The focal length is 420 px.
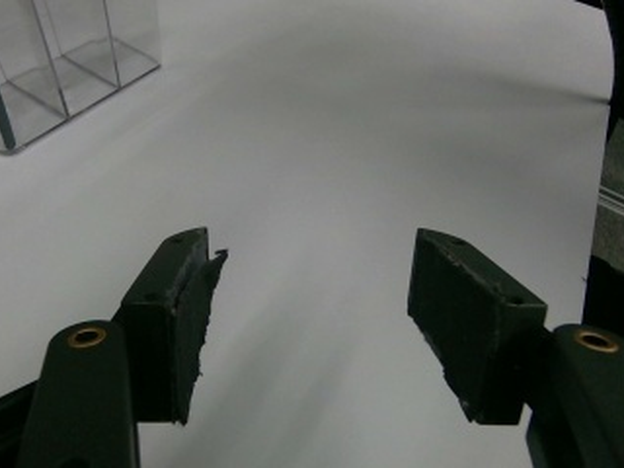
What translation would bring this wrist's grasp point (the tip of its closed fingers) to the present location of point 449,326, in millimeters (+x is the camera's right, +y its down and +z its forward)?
(27, 11, -28)

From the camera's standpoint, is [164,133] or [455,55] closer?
[164,133]

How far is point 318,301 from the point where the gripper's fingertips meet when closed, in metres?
0.098

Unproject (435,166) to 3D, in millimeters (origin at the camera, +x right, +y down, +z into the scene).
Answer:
(81, -44, 287)

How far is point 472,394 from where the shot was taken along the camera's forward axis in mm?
79

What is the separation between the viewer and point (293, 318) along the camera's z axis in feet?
0.657

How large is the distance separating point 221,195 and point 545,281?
0.612 ft

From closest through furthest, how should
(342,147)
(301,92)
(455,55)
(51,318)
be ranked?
(51,318) → (342,147) → (301,92) → (455,55)

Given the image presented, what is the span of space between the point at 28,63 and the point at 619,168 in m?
1.668

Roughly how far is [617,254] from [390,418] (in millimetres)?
1281

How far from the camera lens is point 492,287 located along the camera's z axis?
0.075 metres

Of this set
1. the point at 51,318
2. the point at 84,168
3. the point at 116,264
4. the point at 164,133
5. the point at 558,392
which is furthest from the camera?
the point at 164,133

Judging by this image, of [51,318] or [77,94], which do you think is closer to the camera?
[51,318]

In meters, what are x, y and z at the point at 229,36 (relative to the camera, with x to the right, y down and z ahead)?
(-0.067, -0.159, 0.336)

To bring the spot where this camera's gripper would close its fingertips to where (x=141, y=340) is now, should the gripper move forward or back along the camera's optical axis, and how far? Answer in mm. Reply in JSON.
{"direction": "back", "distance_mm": 45}

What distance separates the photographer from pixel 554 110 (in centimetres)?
35.8

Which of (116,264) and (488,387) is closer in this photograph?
(488,387)

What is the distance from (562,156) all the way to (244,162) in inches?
9.12

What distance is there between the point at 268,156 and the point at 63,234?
4.88 inches

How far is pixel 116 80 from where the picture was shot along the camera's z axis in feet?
0.866

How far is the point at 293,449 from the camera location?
0.545 ft

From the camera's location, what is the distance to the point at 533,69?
0.392 meters

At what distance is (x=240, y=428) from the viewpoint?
0.167m

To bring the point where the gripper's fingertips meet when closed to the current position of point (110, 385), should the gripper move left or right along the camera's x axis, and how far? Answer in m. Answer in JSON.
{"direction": "left", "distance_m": 0.027}

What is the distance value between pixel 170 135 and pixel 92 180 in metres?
0.056

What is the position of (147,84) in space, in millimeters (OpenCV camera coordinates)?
(-113, -102, 281)

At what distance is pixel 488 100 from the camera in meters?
0.347
